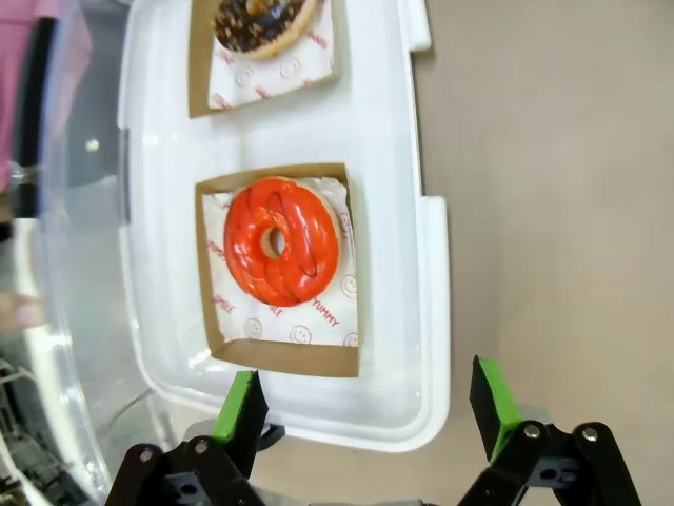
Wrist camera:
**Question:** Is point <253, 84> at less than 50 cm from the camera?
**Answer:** yes

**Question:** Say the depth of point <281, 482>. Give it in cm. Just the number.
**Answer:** 33.8

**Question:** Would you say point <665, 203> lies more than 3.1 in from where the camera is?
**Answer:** yes

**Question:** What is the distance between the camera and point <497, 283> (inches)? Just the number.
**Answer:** 9.5

